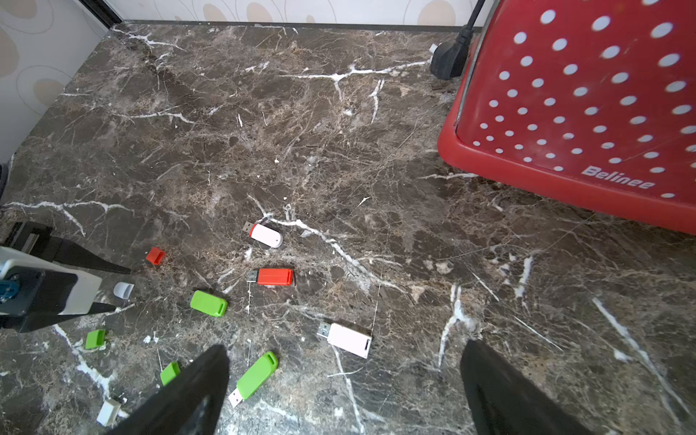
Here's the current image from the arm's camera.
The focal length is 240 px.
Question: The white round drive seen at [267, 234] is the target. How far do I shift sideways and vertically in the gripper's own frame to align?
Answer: 9.8 centimeters to the left / 6.0 centimeters down

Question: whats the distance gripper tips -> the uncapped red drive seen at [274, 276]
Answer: Around 19.4 centimeters

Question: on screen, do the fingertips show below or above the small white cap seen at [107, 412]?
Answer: Above

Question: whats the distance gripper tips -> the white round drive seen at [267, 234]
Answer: Around 22.1 centimeters

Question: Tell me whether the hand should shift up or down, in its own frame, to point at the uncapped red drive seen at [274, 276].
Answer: Down

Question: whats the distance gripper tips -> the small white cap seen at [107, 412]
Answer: Around 34.0 centimeters

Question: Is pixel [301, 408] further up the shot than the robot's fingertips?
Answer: No

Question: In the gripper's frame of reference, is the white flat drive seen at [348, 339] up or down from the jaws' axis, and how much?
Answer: 11.6 centimeters down

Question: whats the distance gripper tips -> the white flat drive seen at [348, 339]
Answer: Around 15.2 centimeters

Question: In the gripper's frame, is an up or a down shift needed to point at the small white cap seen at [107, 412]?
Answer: Down

